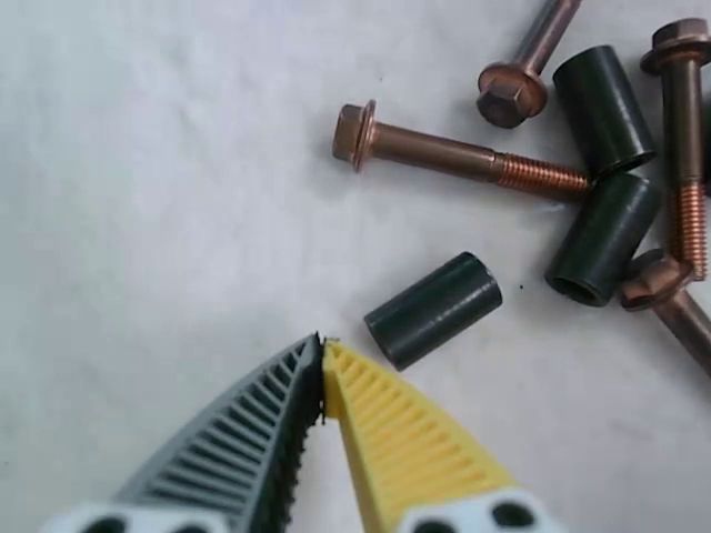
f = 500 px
required jaw opening for the lone sleeve:
0.7 inches
the lone sleeve camera depth:
5.3 inches
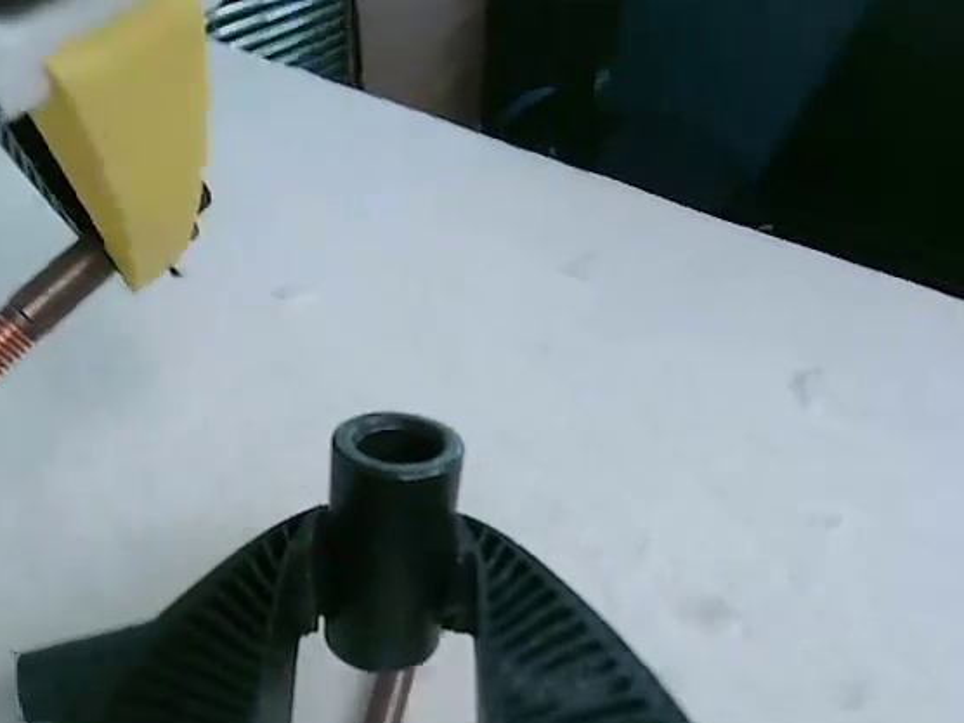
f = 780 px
required jaw opening for the black sleeve:
0.9 inches
the black sleeve camera depth:
4.7 inches
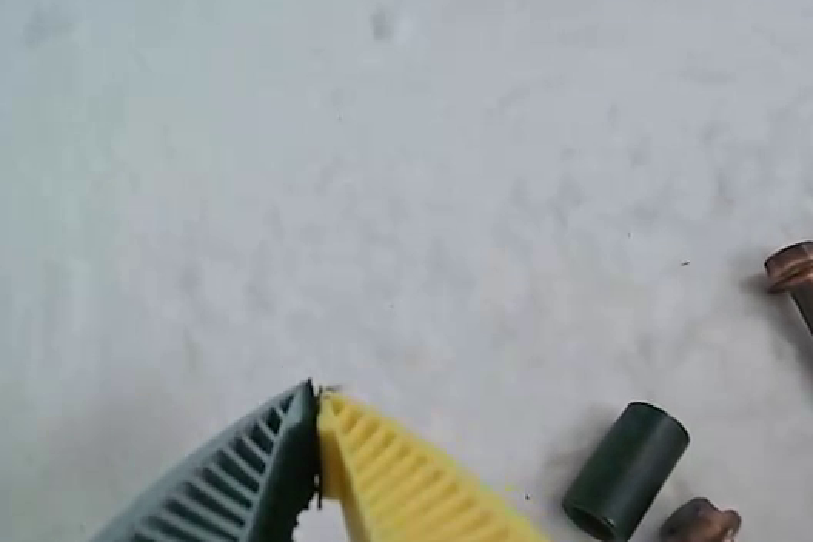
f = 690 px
the sleeve camera depth:
6.9 inches
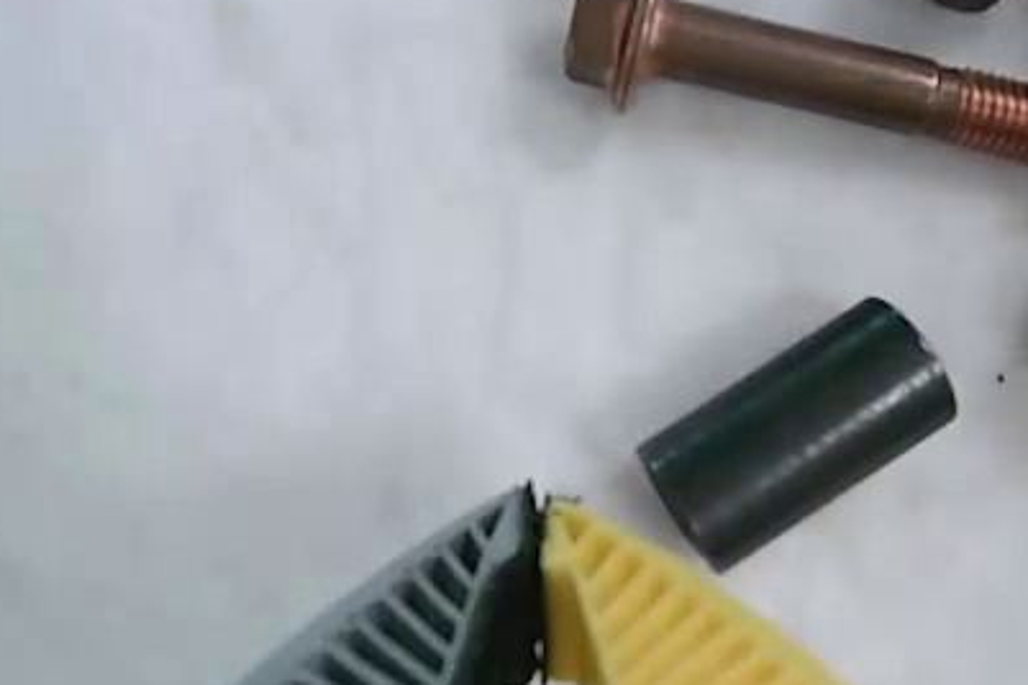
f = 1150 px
the lone black sleeve camera depth:
5.4 inches
